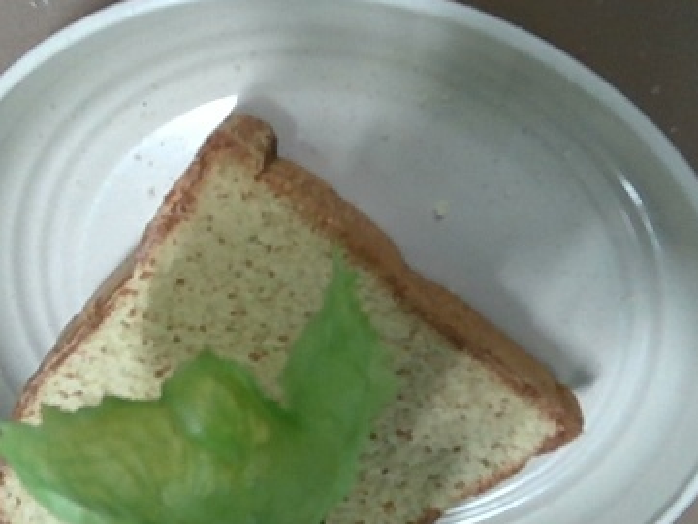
1. How far off is the lettuce at pixel (212, 462) from whoever took this picture?
Options: 26.6 centimeters | 14.6 centimeters
14.6 centimeters
2. How far back from the lens is pixel (97, 47)?
Options: 14.9 centimeters | 27.2 centimeters
14.9 centimeters
3. pixel (571, 412) further from lens than the plate at pixel (561, 140)
Options: Yes | No
Yes
4. What's the depth of the toast at pixel (270, 307) in this frame?
Options: 17.4 centimeters | 10.2 centimeters
17.4 centimeters
5. is pixel (227, 389) more distant from the lens than pixel (607, 251)
Options: No | Yes
No
6. What's the depth to pixel (545, 286)?
Options: 45.2 centimeters | 18.5 centimeters | 28.9 centimeters
18.5 centimeters
7. Pixel (456, 160) is less than 10 centimeters from camera, true?
Options: Yes | No
No
8. Pixel (526, 189) is how far from the camera?
Options: 30.2 centimeters | 17.1 centimeters | 53.3 centimeters | 94.3 centimeters
17.1 centimeters
